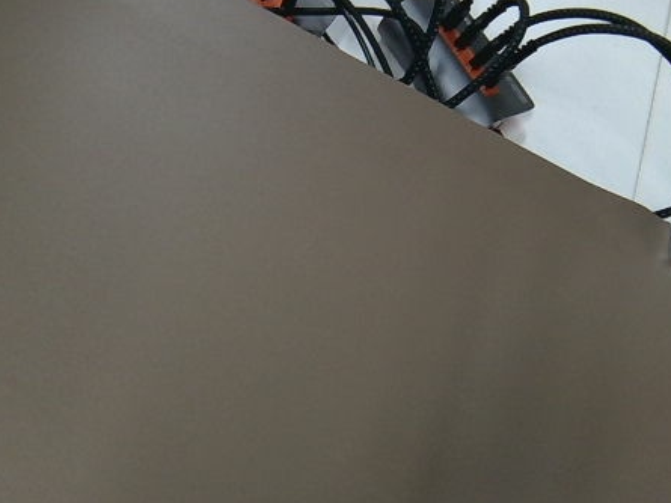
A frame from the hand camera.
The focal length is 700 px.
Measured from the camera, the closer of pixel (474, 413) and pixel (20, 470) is pixel (20, 470).
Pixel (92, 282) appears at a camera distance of 10.6in.
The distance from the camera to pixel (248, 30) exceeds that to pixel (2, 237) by 2.7in.
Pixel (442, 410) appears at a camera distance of 11.6in.
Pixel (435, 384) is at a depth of 11.7in.
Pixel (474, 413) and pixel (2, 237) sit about 7.9in from each other.
